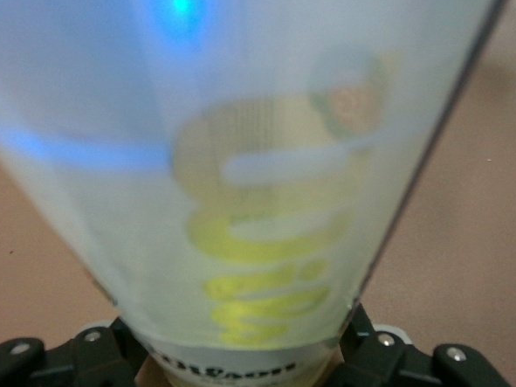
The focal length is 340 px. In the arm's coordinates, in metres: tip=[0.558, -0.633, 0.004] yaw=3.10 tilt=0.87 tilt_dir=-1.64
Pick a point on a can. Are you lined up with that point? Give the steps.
Can: pixel (277, 189)
Where the gripper would land if it went straight down: (249, 310)
Gap right in the picture ≈ 0.010 m
Gap up in the picture ≈ -0.019 m (measured parallel to the ground, though from here the point appears above the landing spot)
Picture right, in the arm's axes = (cos(yaw), sin(yaw)) = (cos(3.10), sin(3.10)) = (-0.999, 0.042)
Picture up, in the arm's axes = (-sin(yaw), cos(yaw)) = (-0.042, -0.999)
Move = gap right * picture right + gap up * picture up = 0.010 * (-0.999, 0.042) + (-0.019) * (-0.042, -0.999) = (-0.009, 0.019) m
Goal = tip + move = (0.558, -0.633) + (-0.009, 0.019) = (0.549, -0.614) m
Length of the move = sqrt((-0.009)^2 + 0.019^2) = 0.021 m
Lined up (within 0.02 m)? 0.021 >= 0.02, so no
